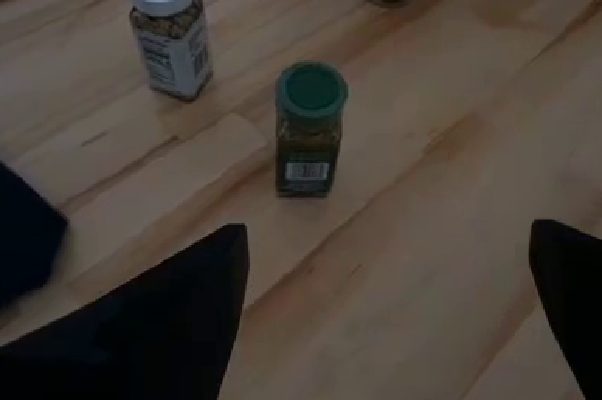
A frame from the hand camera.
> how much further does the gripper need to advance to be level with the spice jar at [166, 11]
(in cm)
26.2 cm.
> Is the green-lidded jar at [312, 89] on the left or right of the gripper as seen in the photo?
Left.
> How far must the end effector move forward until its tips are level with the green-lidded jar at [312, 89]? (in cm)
21.0 cm.
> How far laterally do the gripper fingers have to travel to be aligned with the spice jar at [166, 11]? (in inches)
Left by 5.3 in.
